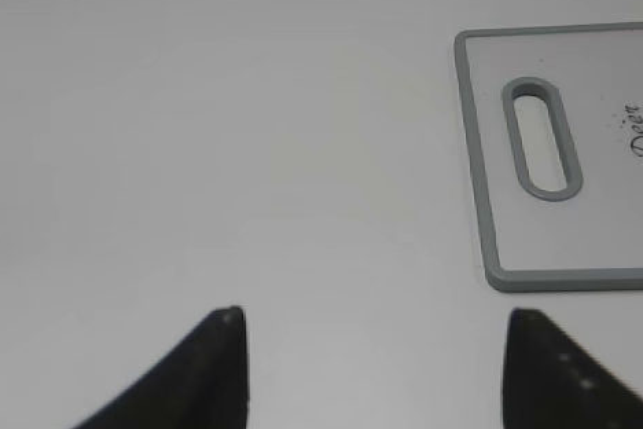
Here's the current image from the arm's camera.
Input: does the gripper need to shift right to line up with the board at column 484, row 167
True or false?
Output: true
Input: What is the depth value of the board at column 484, row 167?
Output: 43.8 cm
